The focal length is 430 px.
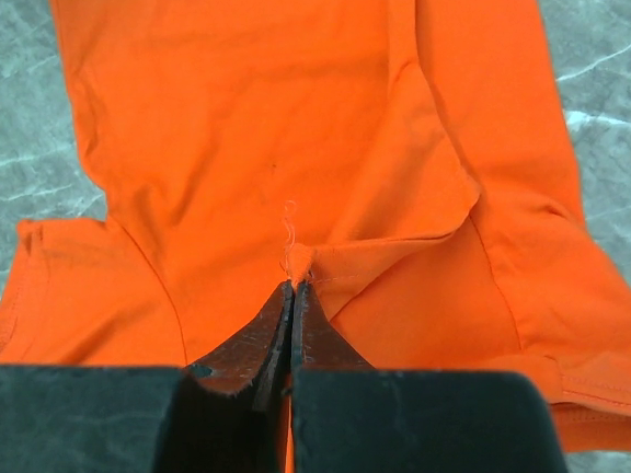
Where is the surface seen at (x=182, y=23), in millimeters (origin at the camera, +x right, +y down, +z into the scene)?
(-96, -154, 308)

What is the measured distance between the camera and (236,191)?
29.3 cm

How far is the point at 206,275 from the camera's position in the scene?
11.49 inches

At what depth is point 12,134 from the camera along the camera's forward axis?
0.328 meters

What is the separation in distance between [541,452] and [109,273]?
0.314m

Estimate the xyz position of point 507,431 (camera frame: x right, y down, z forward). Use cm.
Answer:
(1.4, 1.4, 3.1)

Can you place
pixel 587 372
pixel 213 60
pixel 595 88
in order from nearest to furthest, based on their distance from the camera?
1. pixel 587 372
2. pixel 595 88
3. pixel 213 60

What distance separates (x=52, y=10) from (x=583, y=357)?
1.435ft

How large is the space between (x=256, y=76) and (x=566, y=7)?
0.203m

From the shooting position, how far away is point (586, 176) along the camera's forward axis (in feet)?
0.860

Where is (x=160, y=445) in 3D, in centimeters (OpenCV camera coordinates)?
(-1.2, 1.6, 3.2)

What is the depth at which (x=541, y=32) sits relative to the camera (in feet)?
0.884

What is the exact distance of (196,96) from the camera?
11.90 inches

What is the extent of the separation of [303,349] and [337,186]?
203 mm

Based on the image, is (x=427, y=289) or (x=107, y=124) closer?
(x=427, y=289)

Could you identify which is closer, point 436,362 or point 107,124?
point 436,362

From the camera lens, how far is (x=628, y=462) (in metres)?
0.249

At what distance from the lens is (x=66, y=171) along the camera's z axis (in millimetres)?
319

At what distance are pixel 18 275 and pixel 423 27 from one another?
1.101 ft

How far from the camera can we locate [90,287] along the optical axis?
11.92 inches

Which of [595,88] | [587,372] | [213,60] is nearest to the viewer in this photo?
[587,372]

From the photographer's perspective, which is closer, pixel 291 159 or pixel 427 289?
pixel 427 289

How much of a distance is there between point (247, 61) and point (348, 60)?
7.1 cm
